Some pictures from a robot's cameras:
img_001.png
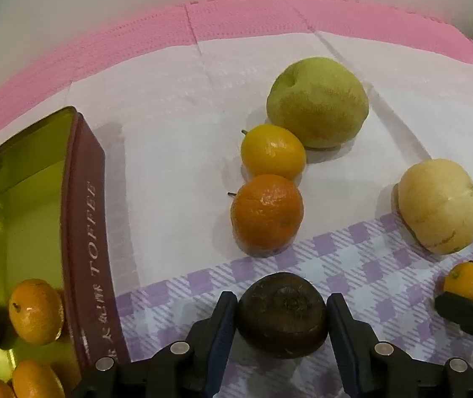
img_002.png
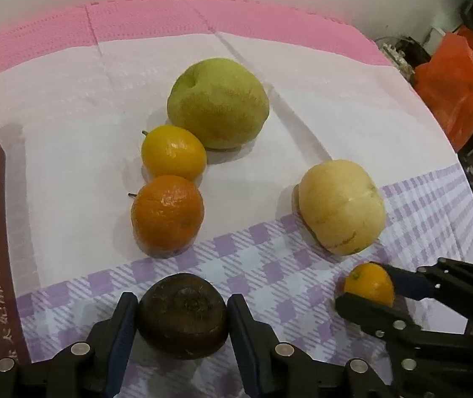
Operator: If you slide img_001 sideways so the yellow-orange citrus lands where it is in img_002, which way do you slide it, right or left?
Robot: left
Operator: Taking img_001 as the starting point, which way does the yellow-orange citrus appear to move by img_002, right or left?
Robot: left
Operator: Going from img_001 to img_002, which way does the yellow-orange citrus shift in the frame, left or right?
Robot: left
